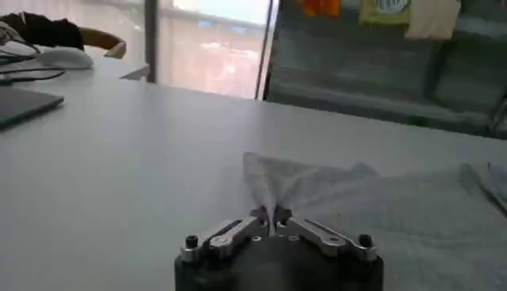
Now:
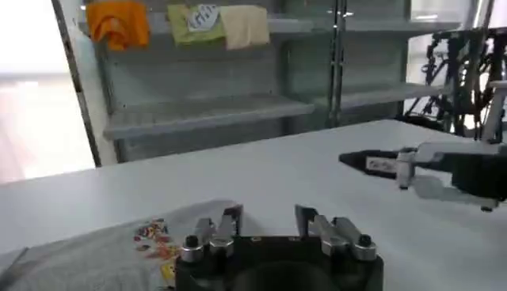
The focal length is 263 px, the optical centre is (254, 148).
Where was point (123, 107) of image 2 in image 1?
[274, 66]
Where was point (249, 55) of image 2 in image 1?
[405, 47]
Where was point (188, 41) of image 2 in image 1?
[371, 21]
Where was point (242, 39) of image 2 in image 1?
[423, 30]
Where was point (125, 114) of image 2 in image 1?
[279, 72]
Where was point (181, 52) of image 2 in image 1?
[342, 28]
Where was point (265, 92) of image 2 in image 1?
[405, 89]
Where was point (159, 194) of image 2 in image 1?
[391, 145]
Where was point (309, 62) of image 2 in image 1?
[469, 70]
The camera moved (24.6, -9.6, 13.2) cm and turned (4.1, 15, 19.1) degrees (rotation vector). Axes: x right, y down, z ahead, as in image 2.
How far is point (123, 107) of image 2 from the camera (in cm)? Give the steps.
Match in image 1: (274, 66)
Lens distortion: small
Corrected for the turn = (274, 66) rotated by (-4.1, -15, -19.1) degrees = (181, 94)
Shift in x = 181 - 123 = 58 px
Pixels from centre = 181 - 254 = -73 px
Depth = (focal length × move right - pixels from centre × move ahead) / shift = (263 × 24.6 - (-73) × 13.2) / 58 = (6469.8 - (-963.6)) / 58 = 7433.4 / 58 = 128.2 cm
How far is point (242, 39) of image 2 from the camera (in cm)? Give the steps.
Match in image 1: (423, 30)
Lens distortion: small
Corrected for the turn = (423, 30) rotated by (-4.1, -15, -19.1) degrees = (299, 30)
Shift in x = 299 - 242 = 57 px
Pixels from centre = 299 - 254 = 45 px
Depth = (focal length × move right - pixels from centre × move ahead) / shift = (263 × 24.6 - 45 × 13.2) / 57 = (6469.8 - 594) / 57 = 5875.8 / 57 = 103.1 cm
